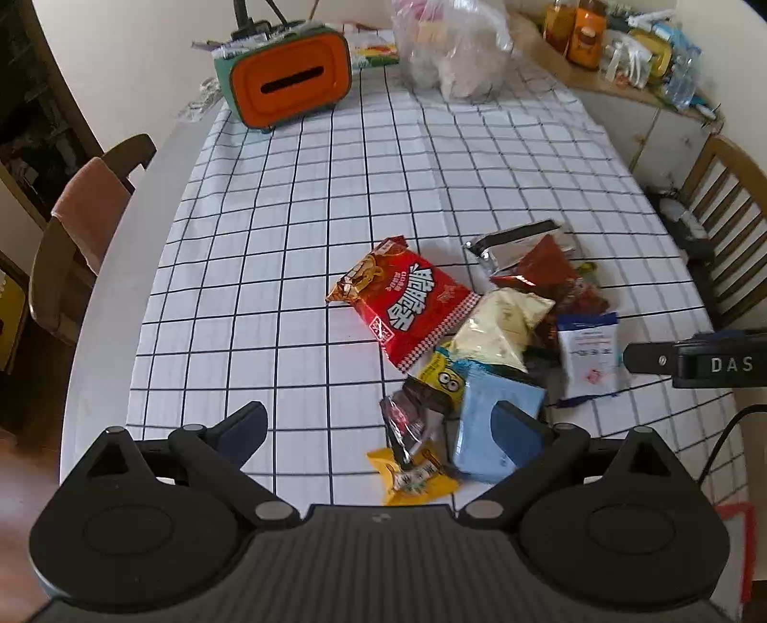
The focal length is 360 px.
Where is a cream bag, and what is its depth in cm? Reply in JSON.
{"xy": [499, 328], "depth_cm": 25.8}
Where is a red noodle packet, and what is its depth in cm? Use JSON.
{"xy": [405, 305], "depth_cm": 30.2}
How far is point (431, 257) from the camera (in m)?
0.362
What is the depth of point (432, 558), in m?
0.048
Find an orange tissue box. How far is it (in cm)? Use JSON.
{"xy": [290, 84], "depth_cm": 43.9}
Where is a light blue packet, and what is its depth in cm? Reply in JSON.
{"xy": [477, 423], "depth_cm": 25.3}
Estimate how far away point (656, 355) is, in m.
0.152
